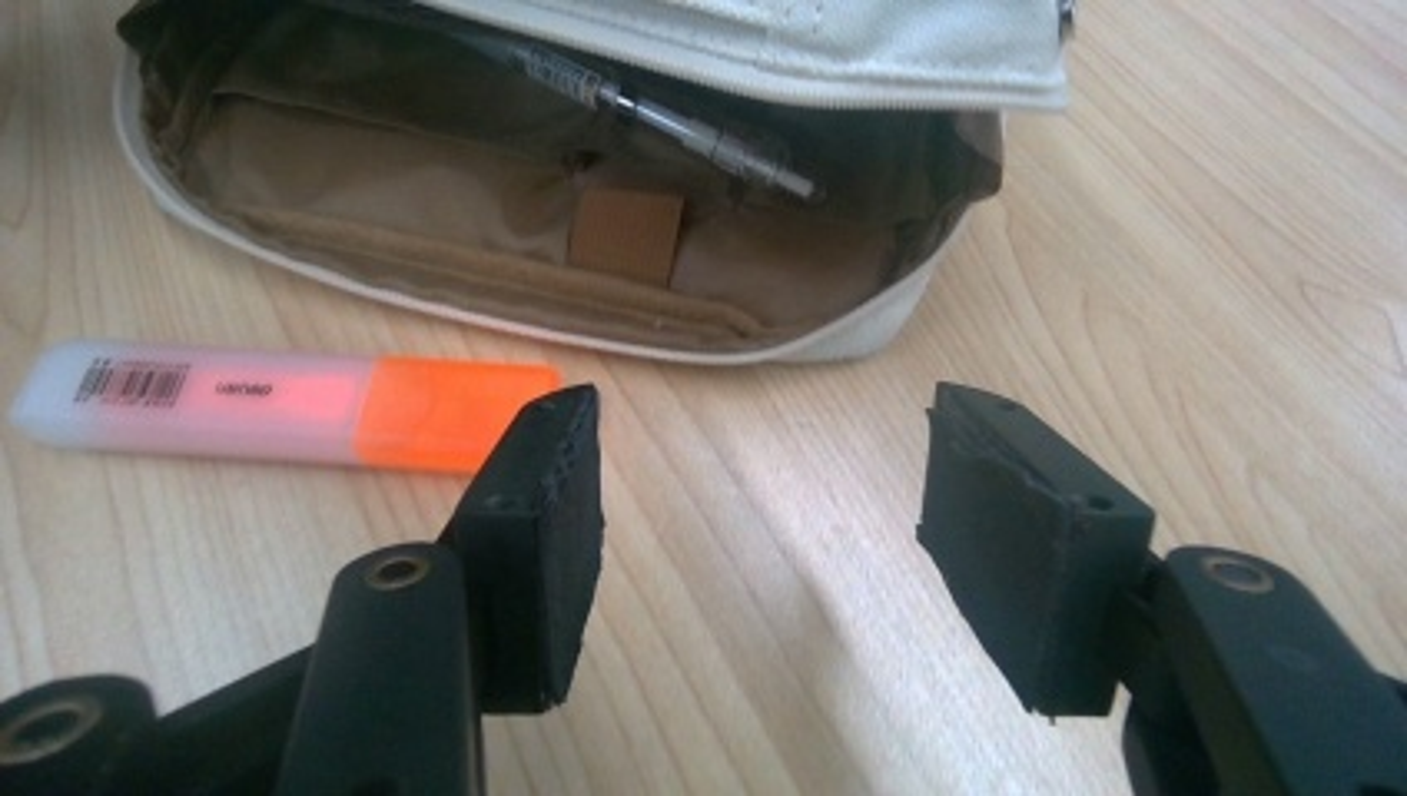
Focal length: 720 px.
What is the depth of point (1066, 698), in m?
0.075
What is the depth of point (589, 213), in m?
0.175
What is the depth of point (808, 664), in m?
0.145
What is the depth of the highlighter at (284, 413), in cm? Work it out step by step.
True size ≈ 2.3 cm
Edge pixels: (282, 458), (287, 356)
Apparent size = √((287 − 282)² + (458 − 356)²) = 102 px
Distance = focal length × true size / apparent size = 720 × 2.3 / 102 = 16.2 cm
